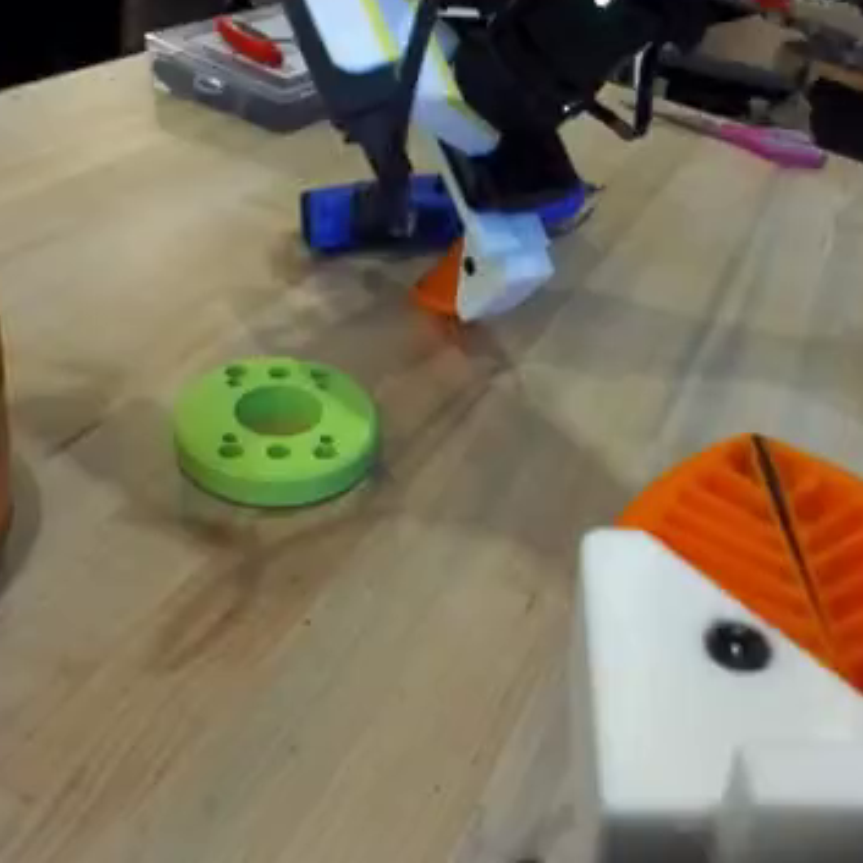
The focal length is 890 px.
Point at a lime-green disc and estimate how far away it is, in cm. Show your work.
Pixel: (277, 414)
Edge pixels: (177, 431), (377, 431)
Span in pixels = 377 - 177 = 200 px
True span ≈ 8.4 cm
Depth = focal length × true span / span in pixels = 890 × 8.4 / 200 = 37.4 cm
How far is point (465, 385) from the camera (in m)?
0.47
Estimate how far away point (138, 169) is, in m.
0.60
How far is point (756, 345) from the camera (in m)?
0.57
